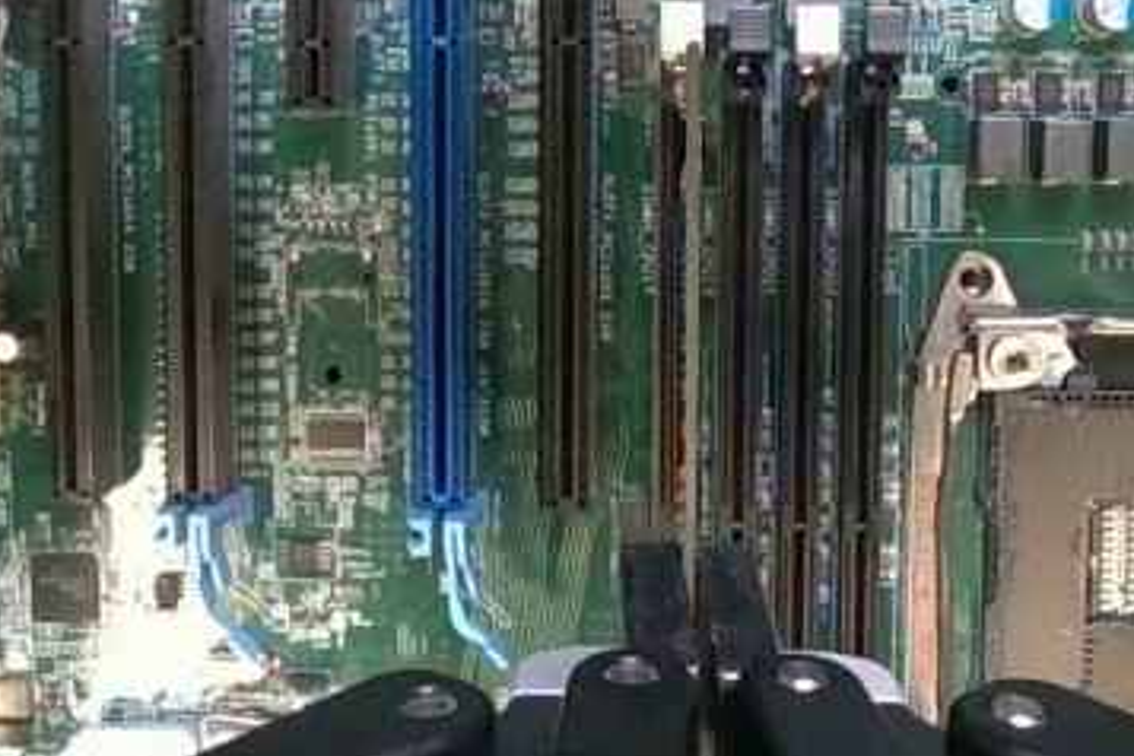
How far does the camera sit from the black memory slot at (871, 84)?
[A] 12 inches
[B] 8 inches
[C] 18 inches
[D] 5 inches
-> [B] 8 inches
